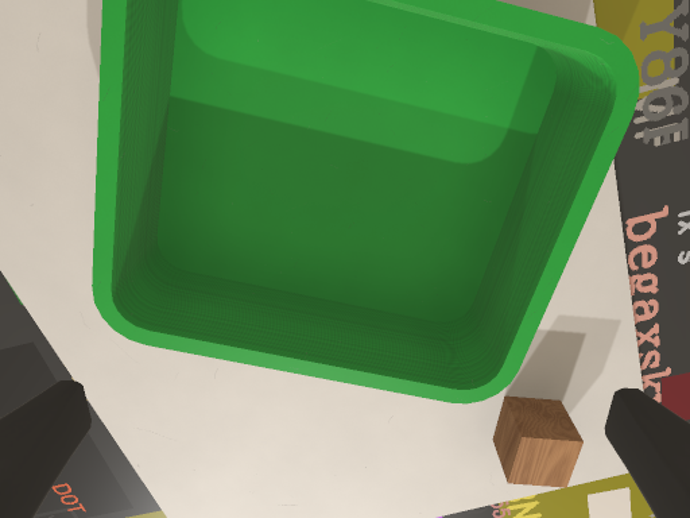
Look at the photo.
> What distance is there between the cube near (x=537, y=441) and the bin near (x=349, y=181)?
~18 centimetres
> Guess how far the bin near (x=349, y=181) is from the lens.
~27 centimetres
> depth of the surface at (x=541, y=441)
~29 centimetres
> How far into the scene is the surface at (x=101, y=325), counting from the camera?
~31 centimetres
